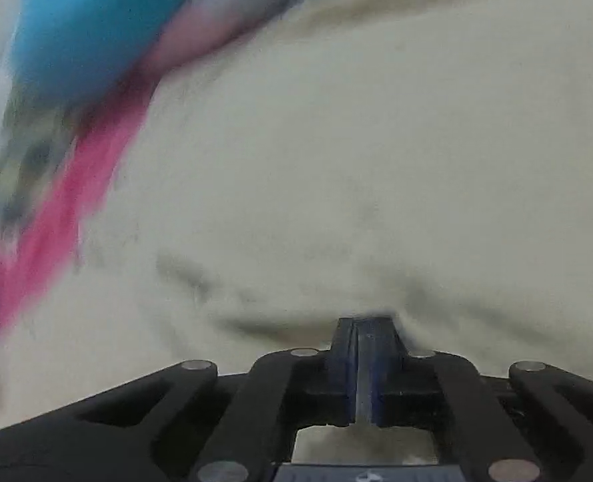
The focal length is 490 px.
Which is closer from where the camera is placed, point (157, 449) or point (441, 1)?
point (157, 449)

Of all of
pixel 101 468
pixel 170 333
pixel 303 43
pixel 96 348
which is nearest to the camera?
pixel 101 468

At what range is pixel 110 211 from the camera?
37.2 centimetres

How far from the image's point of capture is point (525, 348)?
0.12 m

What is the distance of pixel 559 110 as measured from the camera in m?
0.17

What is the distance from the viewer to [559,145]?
0.16m

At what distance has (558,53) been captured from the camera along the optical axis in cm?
19.1

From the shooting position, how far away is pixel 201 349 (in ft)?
0.65

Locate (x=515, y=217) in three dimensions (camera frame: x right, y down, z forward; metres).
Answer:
(0.070, -0.007, 0.151)

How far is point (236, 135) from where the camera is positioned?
1.013 ft

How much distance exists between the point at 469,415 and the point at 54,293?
33.0 centimetres

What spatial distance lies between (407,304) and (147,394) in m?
0.10

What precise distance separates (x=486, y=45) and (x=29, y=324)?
34.2 centimetres

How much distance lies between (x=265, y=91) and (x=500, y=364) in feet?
0.85

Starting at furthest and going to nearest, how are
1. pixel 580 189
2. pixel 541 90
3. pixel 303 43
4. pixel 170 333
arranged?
pixel 303 43, pixel 170 333, pixel 541 90, pixel 580 189

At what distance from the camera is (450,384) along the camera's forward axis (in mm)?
84

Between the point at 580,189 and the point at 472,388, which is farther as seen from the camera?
the point at 580,189

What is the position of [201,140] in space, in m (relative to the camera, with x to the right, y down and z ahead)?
(-0.066, -0.068, 0.336)

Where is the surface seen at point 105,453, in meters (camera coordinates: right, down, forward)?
(-0.028, 0.030, 0.064)

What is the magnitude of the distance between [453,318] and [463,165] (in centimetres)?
6.6

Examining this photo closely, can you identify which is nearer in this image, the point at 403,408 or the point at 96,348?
the point at 403,408

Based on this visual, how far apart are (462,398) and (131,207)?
11.95 inches

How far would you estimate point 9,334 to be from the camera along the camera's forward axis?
331 mm
